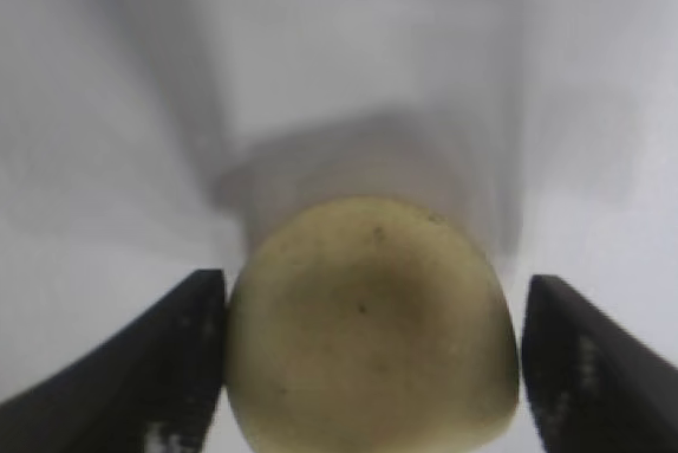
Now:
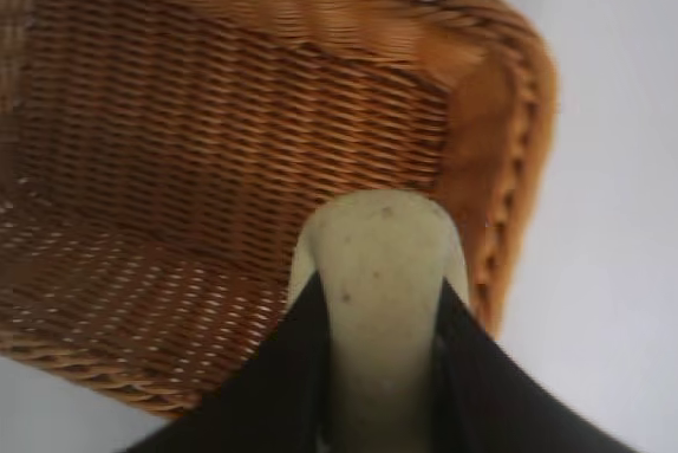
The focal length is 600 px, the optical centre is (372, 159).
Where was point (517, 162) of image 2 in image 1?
out of view
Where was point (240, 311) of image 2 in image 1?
out of view
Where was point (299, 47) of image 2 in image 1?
out of view
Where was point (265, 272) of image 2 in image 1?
out of view
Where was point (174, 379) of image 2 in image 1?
out of view
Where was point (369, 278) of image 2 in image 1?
moved
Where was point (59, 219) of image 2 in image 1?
out of view
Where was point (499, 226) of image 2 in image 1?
out of view
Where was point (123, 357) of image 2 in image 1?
out of view
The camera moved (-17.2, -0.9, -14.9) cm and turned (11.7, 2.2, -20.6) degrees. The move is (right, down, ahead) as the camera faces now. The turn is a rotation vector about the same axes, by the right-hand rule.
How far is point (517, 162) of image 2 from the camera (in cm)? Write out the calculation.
In image 1: out of view, so can't triangulate
Estimated depth: about 19.7 cm
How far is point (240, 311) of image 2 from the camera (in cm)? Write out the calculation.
In image 1: out of view, so can't triangulate
Estimated depth: about 28.2 cm
